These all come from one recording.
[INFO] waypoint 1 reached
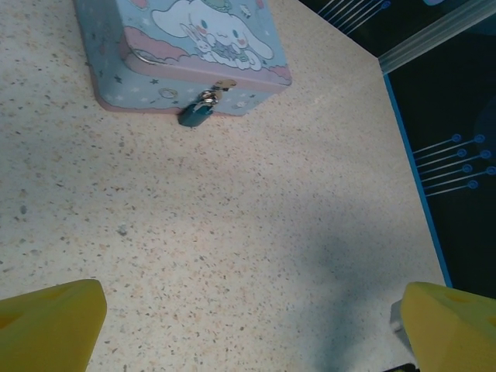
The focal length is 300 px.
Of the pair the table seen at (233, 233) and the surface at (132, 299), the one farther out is the table seen at (233, 233).
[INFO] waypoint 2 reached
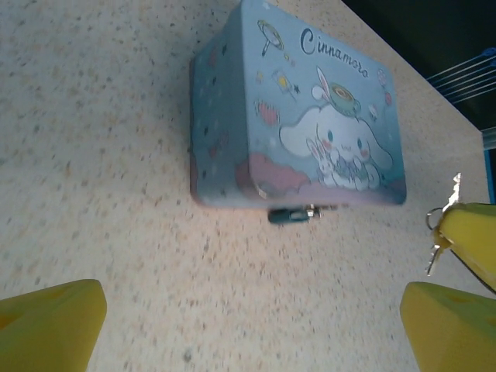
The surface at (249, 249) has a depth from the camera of 9.7 inches.
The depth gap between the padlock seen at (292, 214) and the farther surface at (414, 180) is 7.8 inches.
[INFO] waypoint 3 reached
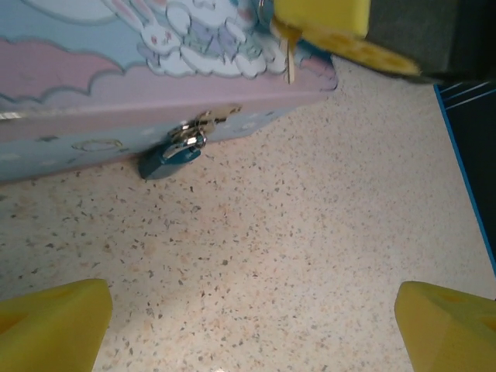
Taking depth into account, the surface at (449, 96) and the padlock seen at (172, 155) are 26.0 inches apart.
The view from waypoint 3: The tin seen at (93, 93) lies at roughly 3.2 inches from the camera.
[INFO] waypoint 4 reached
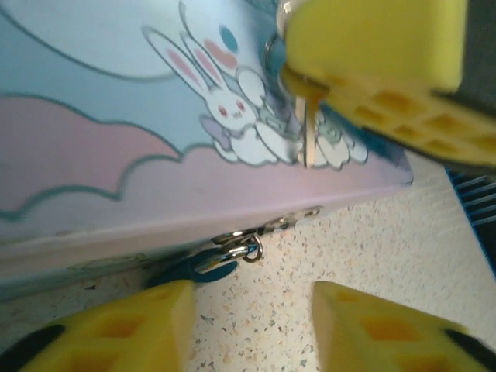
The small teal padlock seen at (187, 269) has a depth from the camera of 4.5 inches.
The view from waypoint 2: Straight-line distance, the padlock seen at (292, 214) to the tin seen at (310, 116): 3.1 inches.
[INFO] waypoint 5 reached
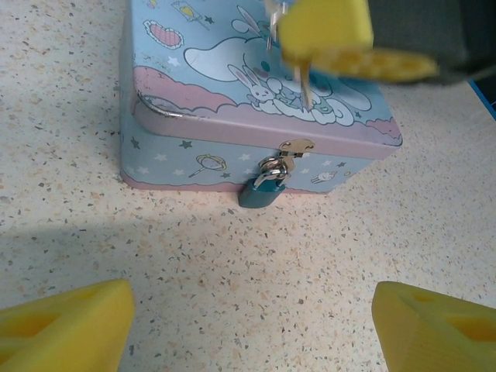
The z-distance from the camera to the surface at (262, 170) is 7.3 inches.
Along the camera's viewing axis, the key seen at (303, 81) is 5.1 inches out.
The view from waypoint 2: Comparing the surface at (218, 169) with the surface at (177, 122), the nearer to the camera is the surface at (218, 169).
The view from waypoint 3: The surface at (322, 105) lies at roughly 11.7 inches from the camera.
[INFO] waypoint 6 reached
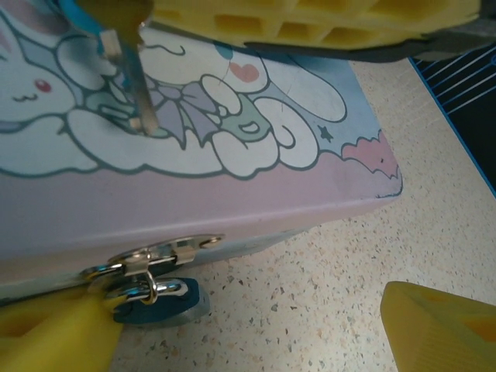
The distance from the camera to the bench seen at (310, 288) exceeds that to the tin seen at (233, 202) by 4.1 inches.
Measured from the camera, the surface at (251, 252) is 5.4 inches away.
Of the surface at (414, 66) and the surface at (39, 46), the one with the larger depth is the surface at (414, 66).
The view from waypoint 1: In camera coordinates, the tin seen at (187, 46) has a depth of 8.8 inches.
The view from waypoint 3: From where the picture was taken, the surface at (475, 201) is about 23.0 inches away.
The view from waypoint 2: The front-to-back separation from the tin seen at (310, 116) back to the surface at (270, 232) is 2.4 inches.
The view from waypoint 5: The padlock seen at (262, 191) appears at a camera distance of 7.6 inches.
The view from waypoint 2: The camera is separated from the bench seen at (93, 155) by 7.4 inches.
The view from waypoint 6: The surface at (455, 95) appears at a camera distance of 20.9 inches.
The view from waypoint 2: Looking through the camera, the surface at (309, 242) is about 11.3 inches away.
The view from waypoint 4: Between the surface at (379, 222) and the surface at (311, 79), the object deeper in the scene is the surface at (379, 222).
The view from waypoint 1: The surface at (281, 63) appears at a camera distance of 12.0 inches.
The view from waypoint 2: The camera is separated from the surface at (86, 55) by 7.6 inches.
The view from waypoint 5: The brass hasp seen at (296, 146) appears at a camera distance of 6.6 inches.
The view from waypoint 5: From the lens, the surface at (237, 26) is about 6.9 inches away.
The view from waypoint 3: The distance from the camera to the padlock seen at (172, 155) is 5.6 inches.
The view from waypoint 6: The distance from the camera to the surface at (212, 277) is 5.1 inches.
